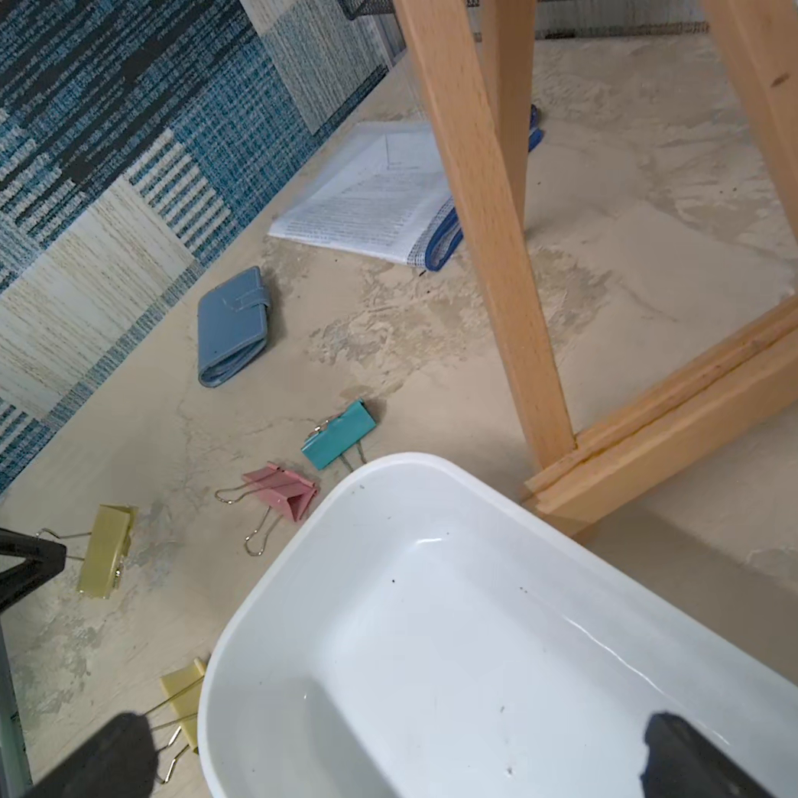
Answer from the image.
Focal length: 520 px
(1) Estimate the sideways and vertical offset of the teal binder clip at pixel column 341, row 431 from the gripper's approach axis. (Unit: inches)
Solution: 2 in to the left / 2 in down.
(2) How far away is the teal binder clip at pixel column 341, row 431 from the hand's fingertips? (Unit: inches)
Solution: 11 in.
